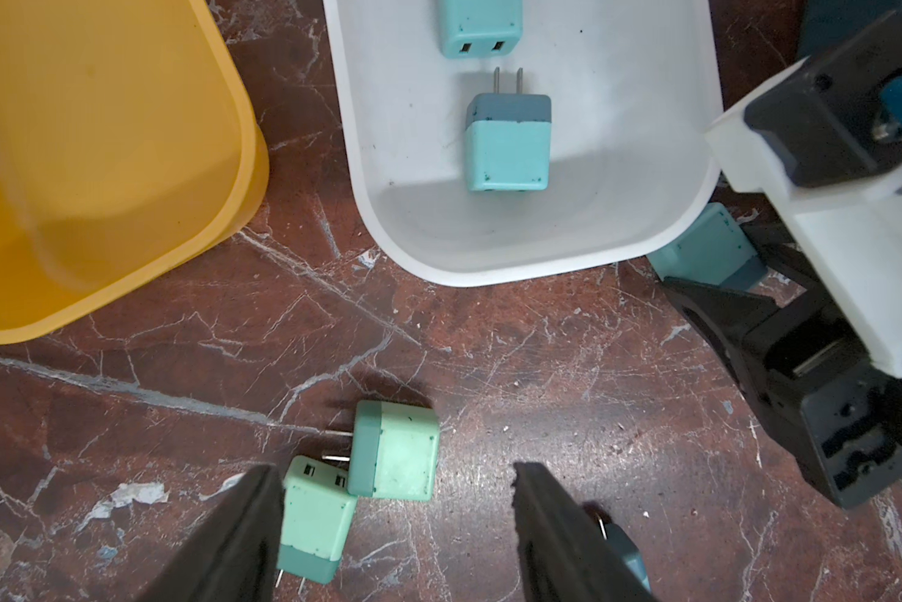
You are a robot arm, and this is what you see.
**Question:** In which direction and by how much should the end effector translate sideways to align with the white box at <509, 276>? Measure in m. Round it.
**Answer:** It comes to 0.05 m to the right.

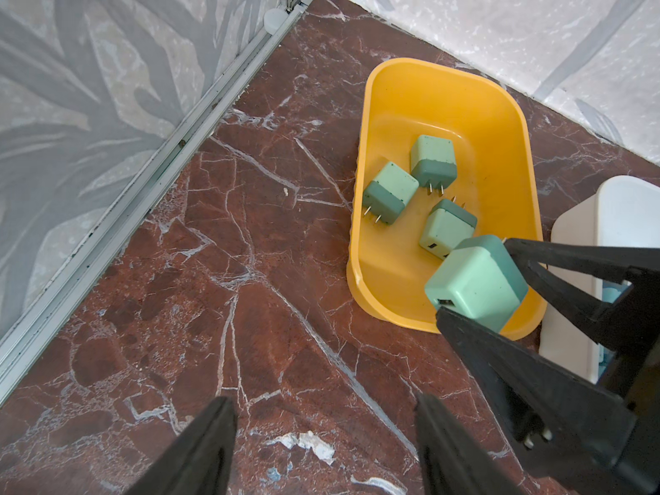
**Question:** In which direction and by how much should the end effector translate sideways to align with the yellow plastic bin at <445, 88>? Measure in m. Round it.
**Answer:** It comes to 0.13 m to the right.

